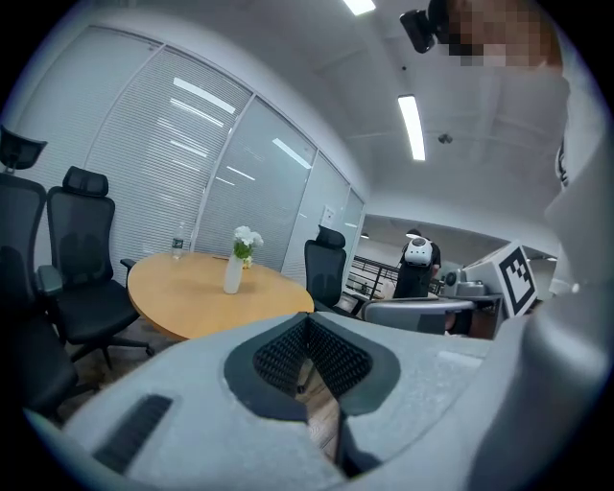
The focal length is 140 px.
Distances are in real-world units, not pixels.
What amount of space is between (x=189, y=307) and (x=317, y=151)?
2.194m

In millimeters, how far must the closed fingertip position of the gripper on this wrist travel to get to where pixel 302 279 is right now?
2220

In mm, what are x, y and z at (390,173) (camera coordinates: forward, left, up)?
(3257, -2164, 1834)

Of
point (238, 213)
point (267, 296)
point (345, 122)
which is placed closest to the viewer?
point (267, 296)

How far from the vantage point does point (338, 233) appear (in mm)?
1329

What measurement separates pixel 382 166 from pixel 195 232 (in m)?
4.284

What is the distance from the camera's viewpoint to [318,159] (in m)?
1.926

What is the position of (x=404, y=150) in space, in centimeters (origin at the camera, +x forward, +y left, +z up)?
(254.2, -214.9, 208.2)

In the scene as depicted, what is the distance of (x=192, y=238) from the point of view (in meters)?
1.043

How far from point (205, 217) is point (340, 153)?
2307mm

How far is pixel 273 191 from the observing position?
1540mm

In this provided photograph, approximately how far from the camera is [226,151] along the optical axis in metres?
1.066

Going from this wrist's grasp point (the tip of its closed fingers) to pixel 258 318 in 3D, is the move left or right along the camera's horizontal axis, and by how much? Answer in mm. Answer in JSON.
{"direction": "left", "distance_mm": 191}

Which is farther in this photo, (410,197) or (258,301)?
(410,197)

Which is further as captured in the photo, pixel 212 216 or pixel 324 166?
pixel 324 166

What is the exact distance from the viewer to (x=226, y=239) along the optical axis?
1275mm

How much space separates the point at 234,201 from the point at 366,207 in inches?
126.62

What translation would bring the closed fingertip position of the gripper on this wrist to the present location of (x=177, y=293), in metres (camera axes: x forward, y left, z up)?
(0.320, 0.509, -0.143)

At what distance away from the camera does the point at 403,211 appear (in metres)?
2.977

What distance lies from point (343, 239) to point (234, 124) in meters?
1.506

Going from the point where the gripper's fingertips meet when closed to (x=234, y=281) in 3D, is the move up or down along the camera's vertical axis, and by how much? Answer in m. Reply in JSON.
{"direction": "down", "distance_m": 0.119}

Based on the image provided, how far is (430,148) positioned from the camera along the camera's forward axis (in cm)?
207.8

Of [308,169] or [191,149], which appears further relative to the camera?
[308,169]

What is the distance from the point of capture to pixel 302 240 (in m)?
2.063

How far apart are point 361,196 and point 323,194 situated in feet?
4.688

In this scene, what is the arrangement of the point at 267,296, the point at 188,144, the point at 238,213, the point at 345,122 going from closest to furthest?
1. the point at 267,296
2. the point at 188,144
3. the point at 238,213
4. the point at 345,122

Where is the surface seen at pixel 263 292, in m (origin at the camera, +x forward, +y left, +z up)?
(0.722, 0.235, -0.263)
